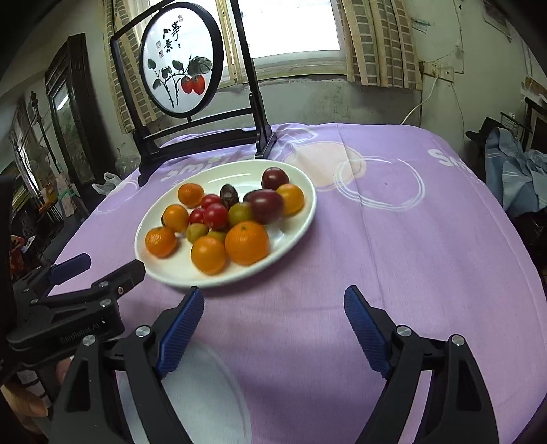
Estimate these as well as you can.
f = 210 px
> What's the depth to pixel (421,224)?
21.5cm
> Depth-wise, how much farther is pixel (343,229) than pixel (444,289)?
8.7cm
> How far apart are pixel (268,217) and pixel (221,318) in real space, point to point?
11.5cm
> Tell me the distance from the viewpoint to pixel (363,274).
19.5cm
